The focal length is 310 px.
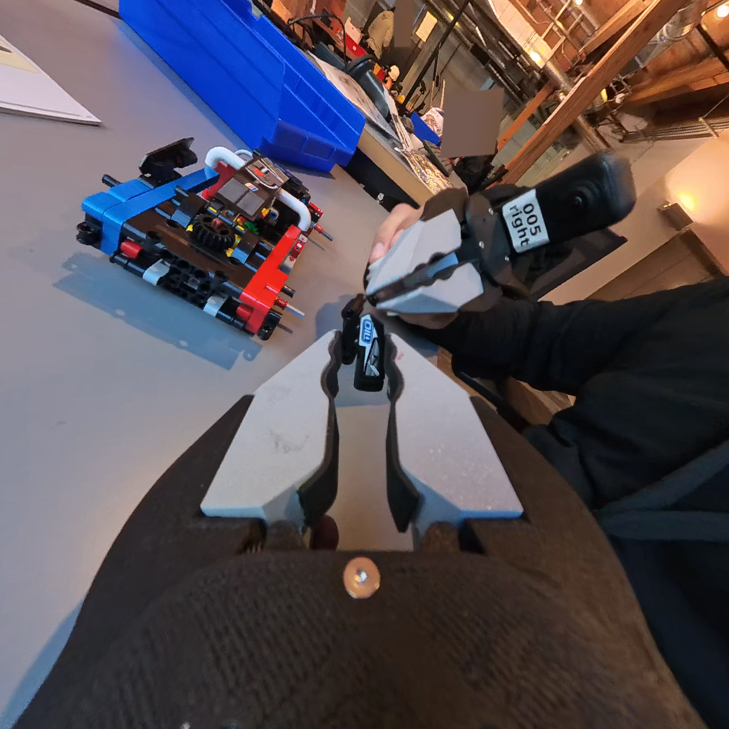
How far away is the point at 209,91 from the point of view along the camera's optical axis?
39.2cm

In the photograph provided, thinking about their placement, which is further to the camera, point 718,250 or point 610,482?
point 718,250

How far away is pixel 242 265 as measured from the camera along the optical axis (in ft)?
0.563

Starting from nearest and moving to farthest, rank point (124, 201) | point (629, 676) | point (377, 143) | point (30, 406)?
1. point (629, 676)
2. point (30, 406)
3. point (124, 201)
4. point (377, 143)

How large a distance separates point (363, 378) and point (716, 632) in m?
0.227

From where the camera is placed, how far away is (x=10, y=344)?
0.413 ft

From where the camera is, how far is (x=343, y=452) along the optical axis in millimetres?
195

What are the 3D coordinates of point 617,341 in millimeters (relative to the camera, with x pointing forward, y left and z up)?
(337, -279, 25)

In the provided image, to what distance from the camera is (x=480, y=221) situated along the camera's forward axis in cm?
23.0

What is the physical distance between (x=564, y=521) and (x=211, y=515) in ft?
0.235

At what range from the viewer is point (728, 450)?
0.195m

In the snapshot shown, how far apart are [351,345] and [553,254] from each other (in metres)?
1.301

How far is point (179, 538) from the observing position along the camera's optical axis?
5.9 centimetres

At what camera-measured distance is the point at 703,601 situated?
16.7 cm

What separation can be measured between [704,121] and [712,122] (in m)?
0.112

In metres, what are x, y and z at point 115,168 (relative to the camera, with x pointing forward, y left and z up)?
(0.226, 0.184, 0.145)

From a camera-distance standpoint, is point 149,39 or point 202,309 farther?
point 149,39
